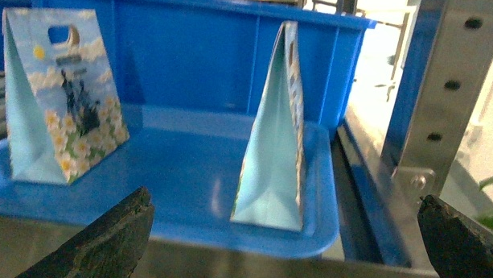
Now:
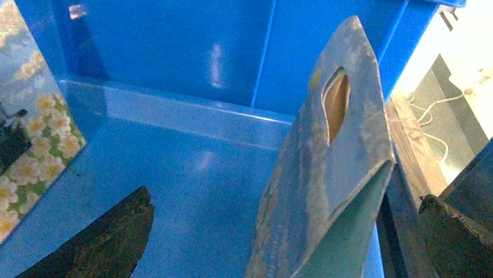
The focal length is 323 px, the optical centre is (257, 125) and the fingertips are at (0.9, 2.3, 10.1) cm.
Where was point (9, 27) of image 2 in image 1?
[97, 51]
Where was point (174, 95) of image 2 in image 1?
[194, 110]
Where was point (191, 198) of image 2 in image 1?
[204, 163]
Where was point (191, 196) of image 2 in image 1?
[204, 162]
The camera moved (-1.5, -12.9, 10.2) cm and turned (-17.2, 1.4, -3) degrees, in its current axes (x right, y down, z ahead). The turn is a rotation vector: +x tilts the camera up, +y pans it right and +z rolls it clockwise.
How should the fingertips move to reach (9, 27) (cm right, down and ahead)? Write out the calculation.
Same point in image 1: (97, 51)
Lens distortion: small
Corrected for the turn = (97, 51) rotated by (17.2, -1.4, 3) degrees = (72, -75)
Shift in y = -75 - 27 = -102 px
Pixels from centre = -75 - 125 = -200 px
Depth = (focal length × move down - pixels from centre × move ahead) / shift = (323 × (-12.9) - (-200) × 10.2) / (-102) = (-4166.7 - (-2040)) / (-102) = -2126.7 / (-102) = 20.8 cm
Right of the camera ≈ -16.1 cm
Down from the camera ≈ -6.4 cm
Offset = (right, down, depth) - fingertips = (-16.1, -6.4, 20.8) - (0.9, 2.3, 10.1) = (-17.0, -8.7, 10.7) cm
Would closing now pinch that exact spot? no
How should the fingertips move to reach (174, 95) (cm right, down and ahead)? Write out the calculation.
Same point in image 1: (194, 110)
Lens distortion: small
Corrected for the turn = (194, 110) rotated by (17.2, -1.4, 3) degrees = (185, 4)
Shift in y = 4 - 95 = -91 px
Pixels from centre = 4 - 125 = -121 px
Depth = (focal length × move down - pixels from centre × move ahead) / shift = (323 × (-12.9) - (-121) × 10.2) / (-91) = (-4166.7 - (-1234.2)) / (-91) = -2932.5 / (-91) = 32.2 cm
Right of the camera = (x - centre x) × depth / focal length = (174 - 257) × 32.2 / 323 = -8.3 cm
Down from the camera = (y - centre y) × depth / focal length = (95 - 125) × 32.2 / 323 = -3.0 cm
Offset = (right, down, depth) - fingertips = (-8.3, -3.0, 32.2) - (0.9, 2.3, 10.1) = (-9.2, -5.3, 22.1) cm
Would closing now pinch that exact spot? no
